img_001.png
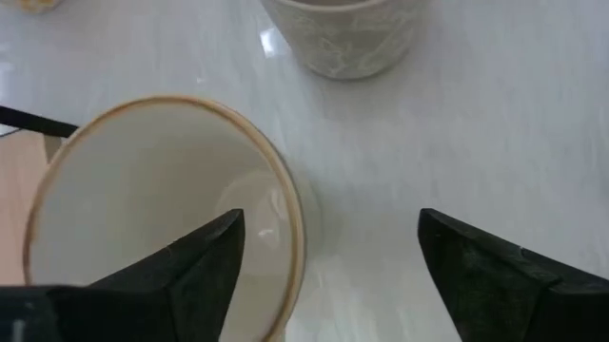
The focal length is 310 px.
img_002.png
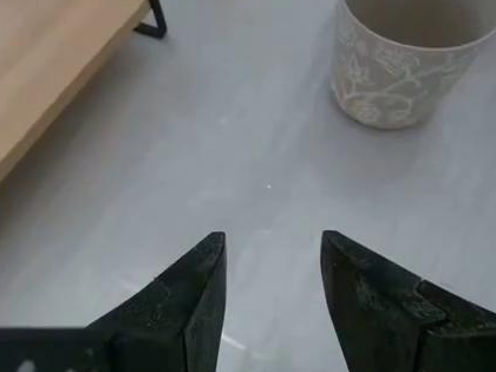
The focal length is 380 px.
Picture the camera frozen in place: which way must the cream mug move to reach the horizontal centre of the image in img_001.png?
right
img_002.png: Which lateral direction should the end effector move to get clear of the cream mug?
left
